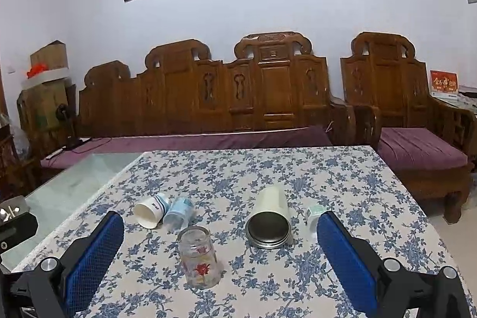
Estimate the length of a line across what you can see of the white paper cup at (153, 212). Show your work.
Real size: about 6.4 cm
Endpoints: (146, 198), (158, 222)
Size in the image = sqrt((158 - 146)^2 + (222 - 198)^2) = 27 px
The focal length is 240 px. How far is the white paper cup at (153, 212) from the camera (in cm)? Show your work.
Distance = focal length * real size / size in the image = 240 * 6.4 / 27 = 56.9 cm
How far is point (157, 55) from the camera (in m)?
1.690
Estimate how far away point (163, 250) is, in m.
0.472
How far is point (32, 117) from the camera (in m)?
1.643
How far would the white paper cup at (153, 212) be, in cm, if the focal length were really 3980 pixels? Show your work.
Distance = focal length * real size / size in the image = 3980 * 6.4 / 27 = 943.4 cm
